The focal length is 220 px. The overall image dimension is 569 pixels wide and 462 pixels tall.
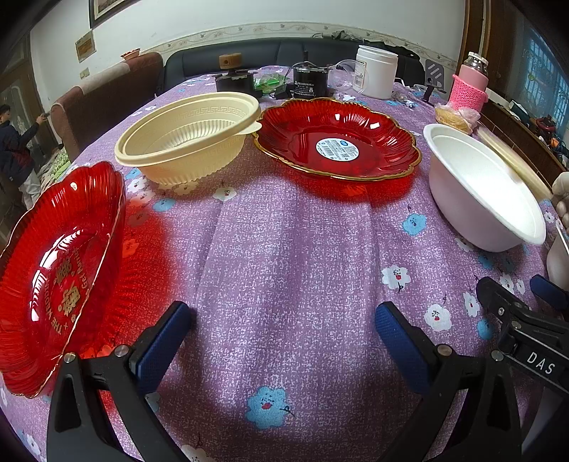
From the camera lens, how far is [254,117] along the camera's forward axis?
0.15 metres

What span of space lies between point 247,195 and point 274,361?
11.8cm

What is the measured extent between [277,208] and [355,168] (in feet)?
0.28

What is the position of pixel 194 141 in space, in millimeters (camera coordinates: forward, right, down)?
(128, -59, -65)

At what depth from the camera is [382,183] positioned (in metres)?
0.17

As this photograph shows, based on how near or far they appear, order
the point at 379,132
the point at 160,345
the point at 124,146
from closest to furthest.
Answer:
the point at 160,345 → the point at 124,146 → the point at 379,132

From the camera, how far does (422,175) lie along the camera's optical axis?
183 mm

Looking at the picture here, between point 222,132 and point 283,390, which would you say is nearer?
point 283,390

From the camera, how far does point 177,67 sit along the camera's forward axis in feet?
3.35

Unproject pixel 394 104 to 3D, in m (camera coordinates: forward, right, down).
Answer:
(0.321, 0.213, -0.258)

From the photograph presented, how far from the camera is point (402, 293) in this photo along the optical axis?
115mm

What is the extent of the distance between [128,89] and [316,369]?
169.2 cm

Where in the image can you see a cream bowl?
(188, 138)

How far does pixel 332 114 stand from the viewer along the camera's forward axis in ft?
0.72

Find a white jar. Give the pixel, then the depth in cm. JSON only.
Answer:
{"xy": [377, 76], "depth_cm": 29.7}

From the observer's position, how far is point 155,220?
152mm

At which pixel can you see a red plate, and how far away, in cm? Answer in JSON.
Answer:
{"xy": [338, 138], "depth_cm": 21.2}

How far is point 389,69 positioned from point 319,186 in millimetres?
345

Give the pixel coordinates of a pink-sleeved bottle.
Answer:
(469,85)

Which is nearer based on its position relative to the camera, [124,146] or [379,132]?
[124,146]

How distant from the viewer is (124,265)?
0.13 meters
